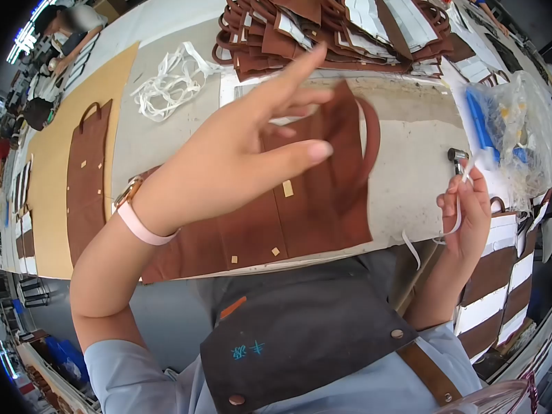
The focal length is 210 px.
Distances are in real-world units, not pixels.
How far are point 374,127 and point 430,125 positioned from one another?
1.112 feet

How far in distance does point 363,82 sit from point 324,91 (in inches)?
12.73

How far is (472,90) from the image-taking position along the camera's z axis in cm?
31.6

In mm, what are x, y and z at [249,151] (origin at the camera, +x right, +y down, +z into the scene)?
(-16, -32, 121)

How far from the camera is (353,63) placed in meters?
0.360

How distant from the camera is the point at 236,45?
0.358 metres

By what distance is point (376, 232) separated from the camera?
0.347m

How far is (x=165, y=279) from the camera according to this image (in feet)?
1.203

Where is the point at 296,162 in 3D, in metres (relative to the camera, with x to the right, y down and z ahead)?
(0.013, -0.027, 0.128)

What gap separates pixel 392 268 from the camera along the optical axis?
1.406ft

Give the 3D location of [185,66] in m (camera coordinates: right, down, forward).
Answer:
(-0.228, -0.344, 0.404)

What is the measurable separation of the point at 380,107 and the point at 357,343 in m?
0.429

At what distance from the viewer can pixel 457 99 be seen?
13.86 inches

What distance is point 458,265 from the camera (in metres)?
0.196

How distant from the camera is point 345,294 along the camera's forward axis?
245mm
